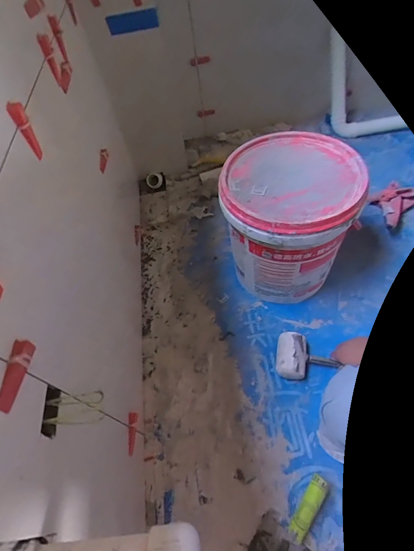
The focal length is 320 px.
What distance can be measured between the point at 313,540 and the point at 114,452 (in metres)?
0.429

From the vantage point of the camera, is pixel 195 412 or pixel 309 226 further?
pixel 195 412

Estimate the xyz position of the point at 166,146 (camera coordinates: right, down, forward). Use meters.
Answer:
(-0.177, -0.567, 1.387)

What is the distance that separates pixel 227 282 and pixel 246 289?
0.235 feet

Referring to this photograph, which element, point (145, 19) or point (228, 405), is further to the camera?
point (145, 19)

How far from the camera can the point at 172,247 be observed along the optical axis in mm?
1047

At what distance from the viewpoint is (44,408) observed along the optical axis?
39.4 centimetres

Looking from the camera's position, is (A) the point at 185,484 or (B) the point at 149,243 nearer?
(A) the point at 185,484

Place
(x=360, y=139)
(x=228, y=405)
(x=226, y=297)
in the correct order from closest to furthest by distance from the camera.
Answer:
(x=228, y=405), (x=226, y=297), (x=360, y=139)

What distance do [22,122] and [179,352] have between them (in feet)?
2.002

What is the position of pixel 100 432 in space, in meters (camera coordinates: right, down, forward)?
(-0.237, 0.349, 0.702)

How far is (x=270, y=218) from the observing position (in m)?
0.628

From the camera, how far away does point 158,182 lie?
1217 mm

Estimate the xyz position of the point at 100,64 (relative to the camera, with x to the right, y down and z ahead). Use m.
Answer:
(-0.335, -0.667, 0.996)

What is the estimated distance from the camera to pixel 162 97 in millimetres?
1169

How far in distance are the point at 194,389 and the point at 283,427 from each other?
222mm

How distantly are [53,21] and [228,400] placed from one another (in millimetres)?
873

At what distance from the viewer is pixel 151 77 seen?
1.084 meters

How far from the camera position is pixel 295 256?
27.54 inches

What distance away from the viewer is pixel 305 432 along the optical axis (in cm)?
69.4

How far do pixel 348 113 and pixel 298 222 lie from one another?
0.994 meters

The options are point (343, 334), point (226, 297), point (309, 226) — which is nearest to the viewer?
point (309, 226)

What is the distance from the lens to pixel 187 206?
3.728 feet
